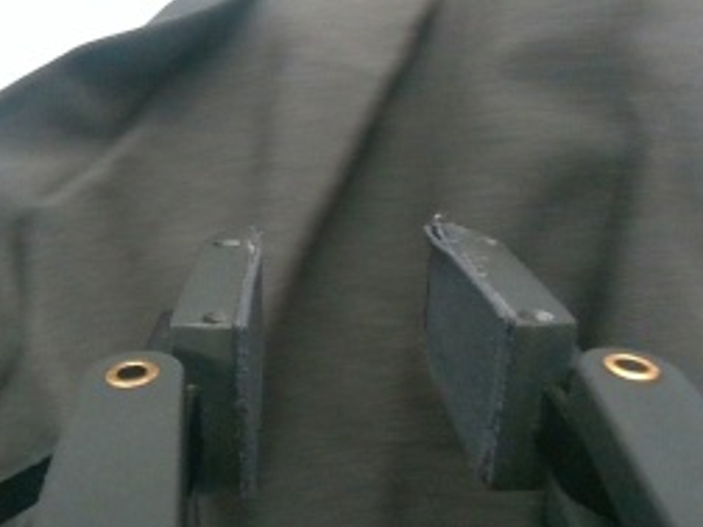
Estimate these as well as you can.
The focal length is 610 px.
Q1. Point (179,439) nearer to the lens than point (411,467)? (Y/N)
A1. Y.

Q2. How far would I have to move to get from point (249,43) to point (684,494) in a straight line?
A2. 215 millimeters.

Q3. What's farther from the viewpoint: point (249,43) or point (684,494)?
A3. Point (249,43).

